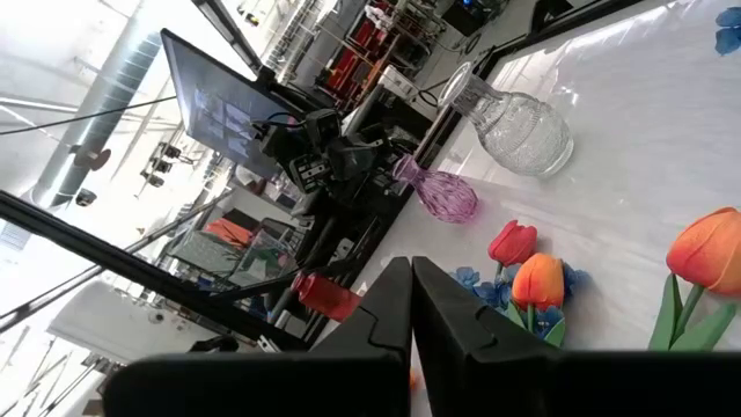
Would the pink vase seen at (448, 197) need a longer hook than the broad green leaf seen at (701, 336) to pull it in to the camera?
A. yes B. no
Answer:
A
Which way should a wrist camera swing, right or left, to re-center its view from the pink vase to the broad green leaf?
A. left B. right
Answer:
B
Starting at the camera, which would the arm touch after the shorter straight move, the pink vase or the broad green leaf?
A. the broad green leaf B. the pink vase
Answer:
A
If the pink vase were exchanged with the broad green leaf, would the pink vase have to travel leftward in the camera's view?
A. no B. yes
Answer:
A
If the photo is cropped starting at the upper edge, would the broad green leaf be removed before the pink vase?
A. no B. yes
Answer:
A
